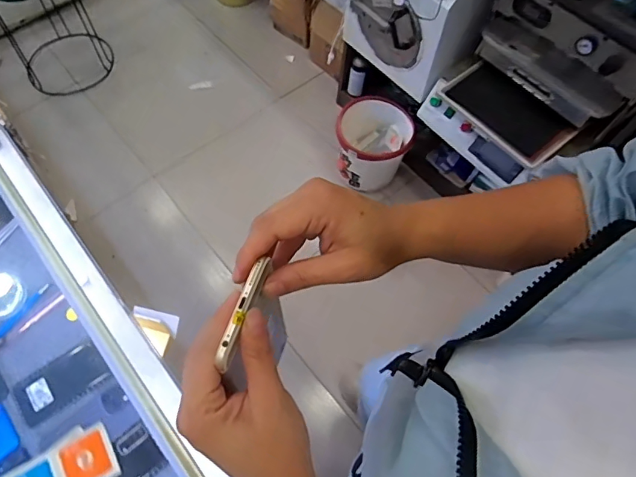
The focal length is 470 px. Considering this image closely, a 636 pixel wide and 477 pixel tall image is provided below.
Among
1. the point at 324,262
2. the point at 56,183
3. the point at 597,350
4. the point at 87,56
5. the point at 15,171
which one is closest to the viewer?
the point at 597,350

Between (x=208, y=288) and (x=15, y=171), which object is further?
(x=208, y=288)

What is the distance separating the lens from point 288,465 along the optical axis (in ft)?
0.843

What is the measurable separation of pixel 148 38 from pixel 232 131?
21.00 inches

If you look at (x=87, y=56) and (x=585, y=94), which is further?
(x=87, y=56)

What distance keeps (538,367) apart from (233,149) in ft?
5.130

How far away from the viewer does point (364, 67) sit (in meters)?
1.558

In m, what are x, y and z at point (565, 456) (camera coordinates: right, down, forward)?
(0.104, 0.093, 0.210)

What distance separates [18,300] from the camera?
0.738 metres

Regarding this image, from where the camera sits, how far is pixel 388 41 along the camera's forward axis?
4.208 ft

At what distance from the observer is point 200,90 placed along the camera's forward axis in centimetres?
176.7

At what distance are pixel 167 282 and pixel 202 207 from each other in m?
0.303

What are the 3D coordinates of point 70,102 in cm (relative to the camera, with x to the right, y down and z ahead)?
(-92.7, -50.9, 166.4)

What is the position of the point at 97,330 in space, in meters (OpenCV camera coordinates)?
(-0.238, 0.099, 0.485)

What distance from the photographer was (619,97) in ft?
3.460

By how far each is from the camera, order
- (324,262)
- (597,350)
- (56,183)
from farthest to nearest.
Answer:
(56,183) → (324,262) → (597,350)

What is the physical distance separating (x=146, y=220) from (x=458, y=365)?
142.3 centimetres

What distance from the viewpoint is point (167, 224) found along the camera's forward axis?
5.066ft

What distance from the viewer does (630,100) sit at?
1044 millimetres

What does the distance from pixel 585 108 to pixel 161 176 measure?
125.8cm

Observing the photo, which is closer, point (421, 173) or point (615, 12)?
point (615, 12)

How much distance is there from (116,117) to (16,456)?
1298mm

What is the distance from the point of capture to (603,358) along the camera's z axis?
227mm
